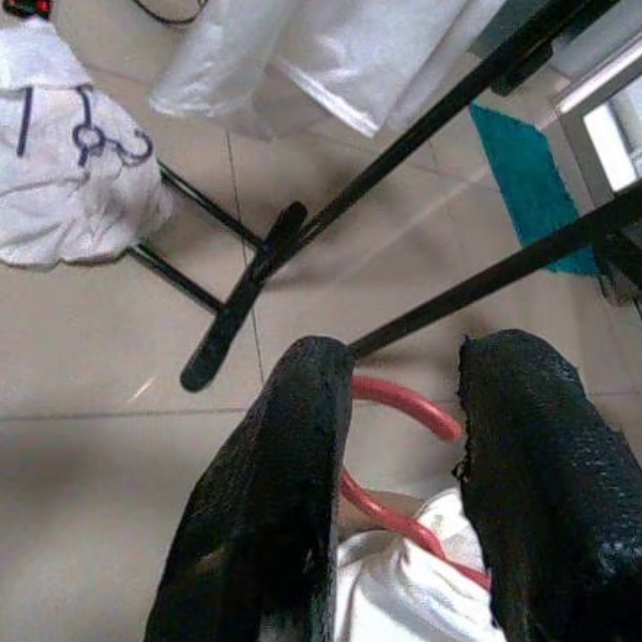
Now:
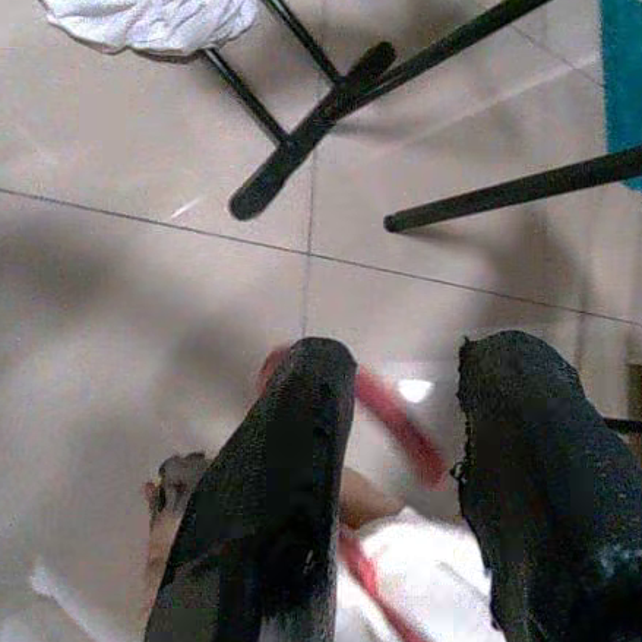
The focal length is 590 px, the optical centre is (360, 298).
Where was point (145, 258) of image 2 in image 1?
[107, 453]
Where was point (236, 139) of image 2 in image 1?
[175, 320]
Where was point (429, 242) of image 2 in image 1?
[382, 366]
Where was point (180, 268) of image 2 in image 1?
[143, 454]
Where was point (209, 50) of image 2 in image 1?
[137, 246]
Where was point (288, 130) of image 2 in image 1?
[223, 299]
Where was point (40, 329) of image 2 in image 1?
[8, 555]
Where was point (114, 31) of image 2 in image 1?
[46, 250]
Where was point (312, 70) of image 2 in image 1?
[235, 242]
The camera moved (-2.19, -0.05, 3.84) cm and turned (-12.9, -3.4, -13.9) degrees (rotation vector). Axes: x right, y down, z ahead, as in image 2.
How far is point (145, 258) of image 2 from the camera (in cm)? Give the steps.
Match in image 1: (107, 453)
Lens distortion: small
With the camera's turn undone = (107, 453) rotated by (12.9, 3.4, 13.9) degrees = (139, 258)
Shift in x = 139 - 145 = -6 px, too small to triangulate
Estimated depth: about 71.8 cm
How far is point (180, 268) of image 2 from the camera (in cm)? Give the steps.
Match in image 1: (143, 454)
Lens distortion: small
With the camera's turn undone = (143, 454) rotated by (12.9, 3.4, 13.9) degrees = (172, 268)
Shift in x = 172 - 180 = -8 px, too small to triangulate
Estimated depth: about 74.3 cm
